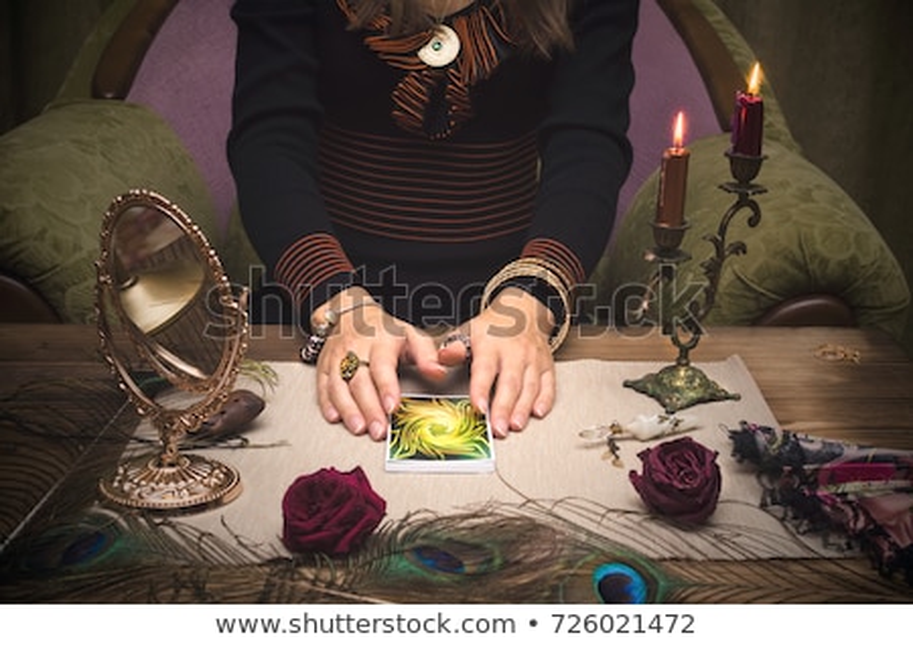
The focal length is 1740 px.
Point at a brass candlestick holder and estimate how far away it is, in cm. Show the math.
Pixel: (688, 321)
Edge pixels: (666, 410), (735, 153)
Apparent size = √((735 - 666)² + (410 - 153)²) = 266 px
Physical size ≈ 22.4 cm
Depth = focal length × physical size / apparent size = 1740 × 22.4 / 266 = 146.5 cm
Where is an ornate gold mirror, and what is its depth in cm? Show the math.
Pixel: (169, 345)
Edge pixels: (149, 191), (181, 508)
Apparent size = √((181 - 149)² + (508 - 191)²) = 319 px
Physical size ≈ 23.8 cm
Depth = focal length × physical size / apparent size = 1740 × 23.8 / 319 = 129.8 cm
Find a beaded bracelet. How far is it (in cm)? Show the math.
Pixel: (538, 274)
Edge pixels: (506, 266), (569, 315)
Apparent size = √((569 - 506)² + (315 - 266)²) = 80 px
Physical size ≈ 7.1 cm
Depth = focal length × physical size / apparent size = 1740 × 7.1 / 80 = 154.4 cm
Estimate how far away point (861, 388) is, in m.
1.492
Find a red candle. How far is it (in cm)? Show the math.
Pixel: (672, 179)
Edge pixels: (668, 226), (680, 112)
Apparent size = √((680 - 668)² + (226 - 112)²) = 115 px
Physical size ≈ 9.2 cm
Depth = focal length × physical size / apparent size = 1740 × 9.2 / 115 = 139.2 cm
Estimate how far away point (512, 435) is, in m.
1.399
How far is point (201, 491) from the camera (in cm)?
129.7
